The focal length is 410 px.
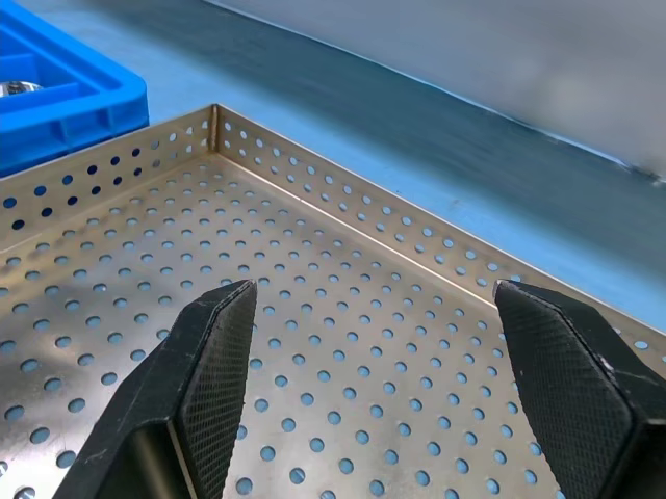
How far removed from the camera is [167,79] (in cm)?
38.9

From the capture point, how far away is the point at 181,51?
448 millimetres

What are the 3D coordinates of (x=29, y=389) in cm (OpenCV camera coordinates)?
(-12.0, 5.6, 16.6)

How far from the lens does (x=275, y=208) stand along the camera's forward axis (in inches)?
11.27

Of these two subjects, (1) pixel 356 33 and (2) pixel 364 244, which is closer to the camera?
(2) pixel 364 244

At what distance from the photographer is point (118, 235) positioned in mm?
236

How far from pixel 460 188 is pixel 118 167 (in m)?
0.267

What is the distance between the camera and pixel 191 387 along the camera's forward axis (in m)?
0.063

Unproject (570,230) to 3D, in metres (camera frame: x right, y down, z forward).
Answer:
(0.209, -0.018, 0.346)

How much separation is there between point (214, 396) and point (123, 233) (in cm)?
19.6

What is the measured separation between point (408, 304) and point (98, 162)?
19.8 cm

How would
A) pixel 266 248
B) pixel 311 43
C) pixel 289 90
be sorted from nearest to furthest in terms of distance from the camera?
pixel 266 248 < pixel 289 90 < pixel 311 43

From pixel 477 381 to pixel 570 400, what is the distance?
158mm

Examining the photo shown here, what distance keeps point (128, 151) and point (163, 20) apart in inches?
14.11

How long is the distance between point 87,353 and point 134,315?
2.7 centimetres

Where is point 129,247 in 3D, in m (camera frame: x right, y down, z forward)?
(-0.111, -0.002, 0.233)

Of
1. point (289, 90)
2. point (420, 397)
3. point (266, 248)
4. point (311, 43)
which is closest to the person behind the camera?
point (420, 397)

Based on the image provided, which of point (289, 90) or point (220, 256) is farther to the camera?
point (289, 90)

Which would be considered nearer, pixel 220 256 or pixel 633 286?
pixel 220 256

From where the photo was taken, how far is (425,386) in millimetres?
211

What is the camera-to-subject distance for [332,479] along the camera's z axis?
167mm

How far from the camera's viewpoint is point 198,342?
0.231ft

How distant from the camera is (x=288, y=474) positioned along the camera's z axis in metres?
0.165
